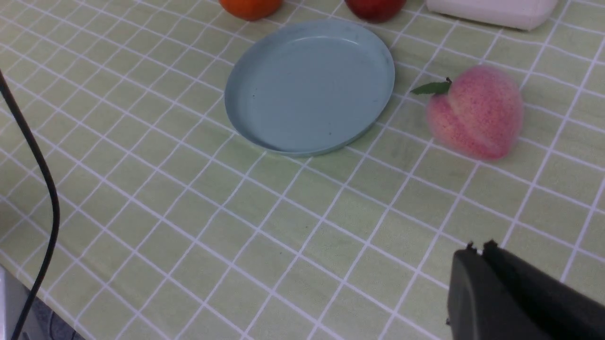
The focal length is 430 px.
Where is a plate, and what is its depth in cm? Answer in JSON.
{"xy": [312, 80], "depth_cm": 47.7}
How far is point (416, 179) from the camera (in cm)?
39.6
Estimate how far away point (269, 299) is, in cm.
36.7
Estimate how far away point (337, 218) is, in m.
0.39
